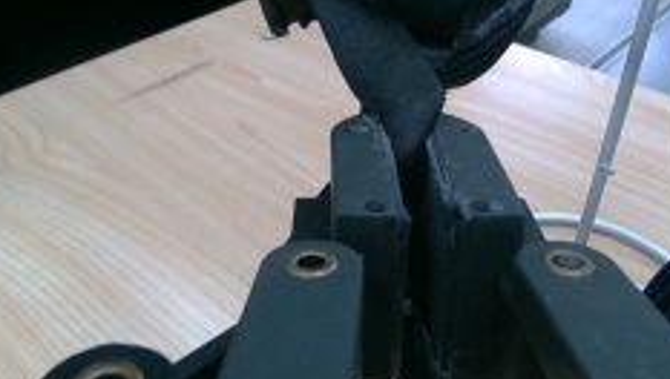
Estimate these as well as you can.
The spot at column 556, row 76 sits 0.488 meters from the camera.
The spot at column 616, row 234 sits 0.343 meters from the camera.
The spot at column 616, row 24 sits 1.999 meters from the camera.
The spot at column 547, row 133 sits 0.427 meters from the camera.
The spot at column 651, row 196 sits 0.374 meters from the camera.
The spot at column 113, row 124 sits 0.436 meters from the camera.
